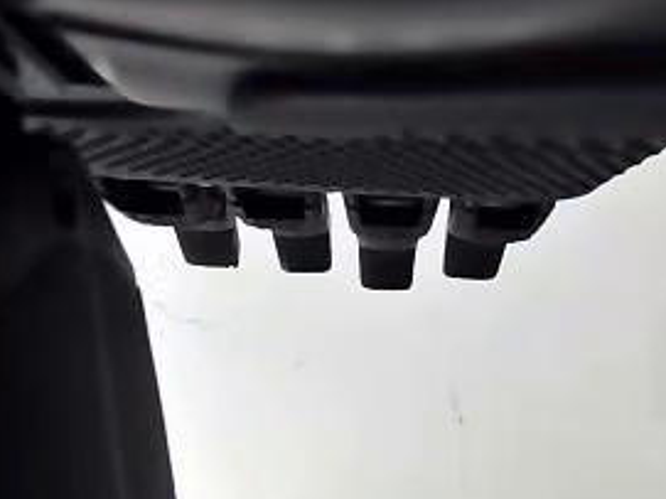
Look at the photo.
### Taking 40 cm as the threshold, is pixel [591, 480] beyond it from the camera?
Yep

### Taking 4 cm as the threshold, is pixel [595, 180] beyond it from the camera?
Yep

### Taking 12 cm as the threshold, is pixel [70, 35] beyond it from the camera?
Nope

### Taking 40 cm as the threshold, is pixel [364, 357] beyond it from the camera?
Yep

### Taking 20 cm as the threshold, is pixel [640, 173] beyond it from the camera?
Yep

